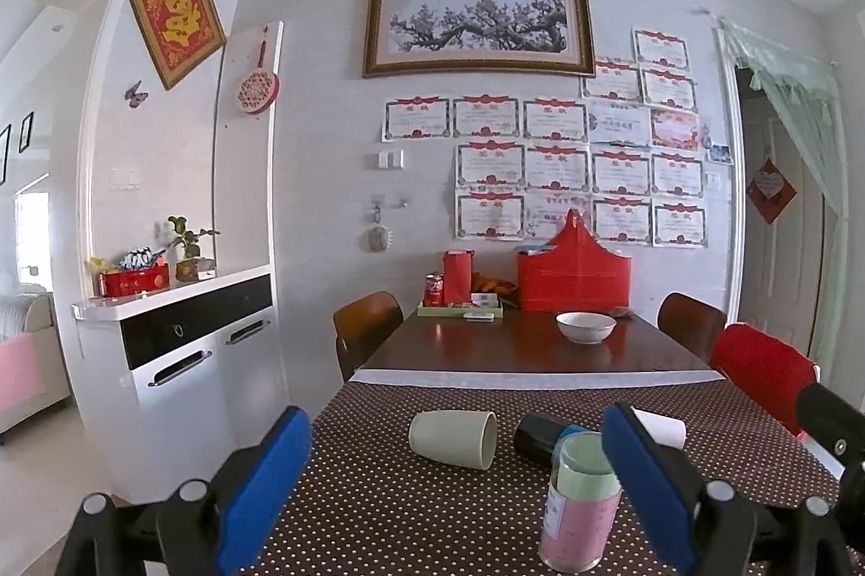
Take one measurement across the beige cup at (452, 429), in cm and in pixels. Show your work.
Physical size ≈ 7.3 cm
Endpoints: (451, 464), (454, 410)
Size in the image = √((454 − 451)² + (464 − 410)²) = 54 px
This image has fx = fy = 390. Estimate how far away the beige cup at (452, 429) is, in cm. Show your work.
Distance = focal length × physical size / size in the image = 390 × 7.3 / 54 = 52.7 cm
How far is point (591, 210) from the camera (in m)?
1.537
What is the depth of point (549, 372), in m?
0.855
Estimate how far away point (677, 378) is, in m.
0.768
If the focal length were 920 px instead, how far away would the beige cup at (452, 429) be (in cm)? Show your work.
Distance = focal length × physical size / size in the image = 920 × 7.3 / 54 = 124.4 cm
